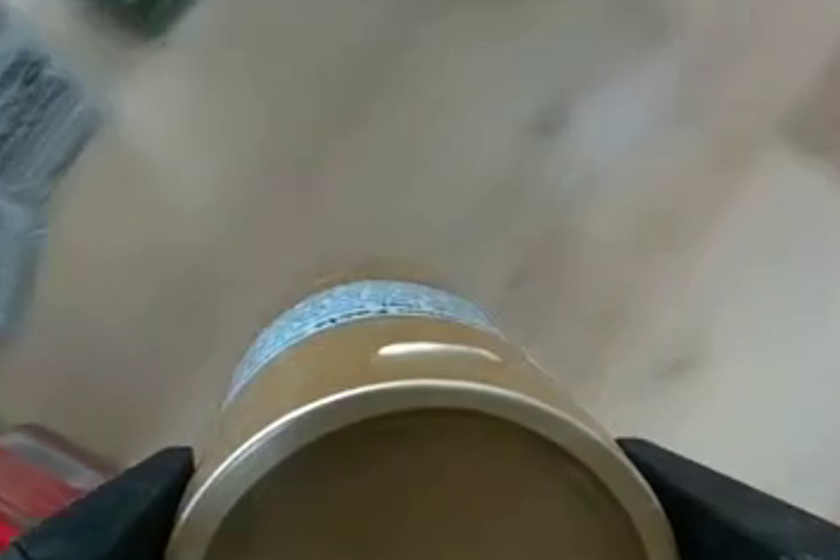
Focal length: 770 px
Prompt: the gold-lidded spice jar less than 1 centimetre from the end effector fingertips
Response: no

